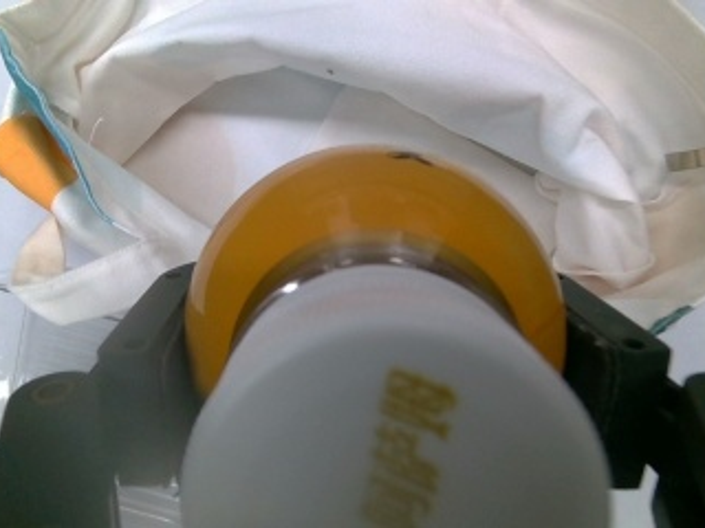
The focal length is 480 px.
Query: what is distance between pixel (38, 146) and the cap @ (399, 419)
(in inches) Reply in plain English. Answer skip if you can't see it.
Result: Between pixel (38, 146) and the cap @ (399, 419), the distance is 9.2 in.
